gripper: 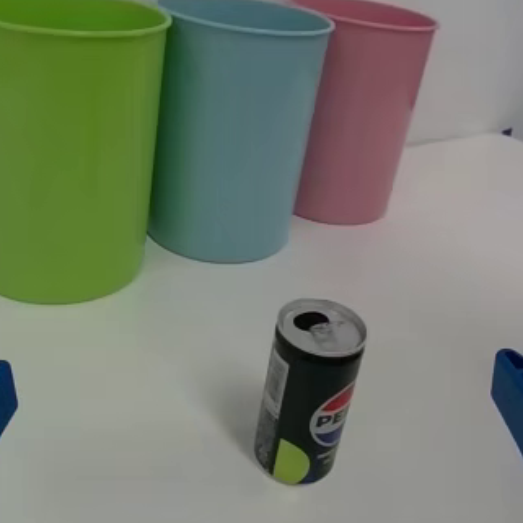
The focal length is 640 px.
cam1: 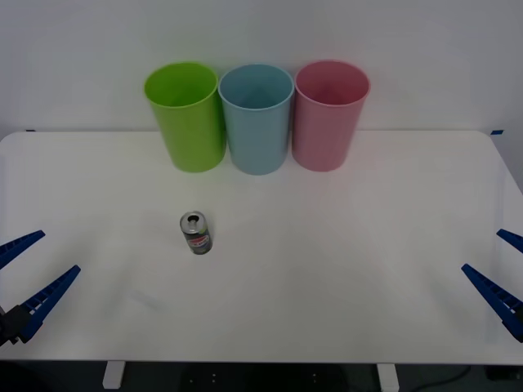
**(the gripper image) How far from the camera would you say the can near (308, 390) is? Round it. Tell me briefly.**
Close to 36 cm.

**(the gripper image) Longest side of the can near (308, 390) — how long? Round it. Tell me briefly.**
around 11 cm

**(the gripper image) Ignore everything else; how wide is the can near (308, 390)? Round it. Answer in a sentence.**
It's about 5 cm across.

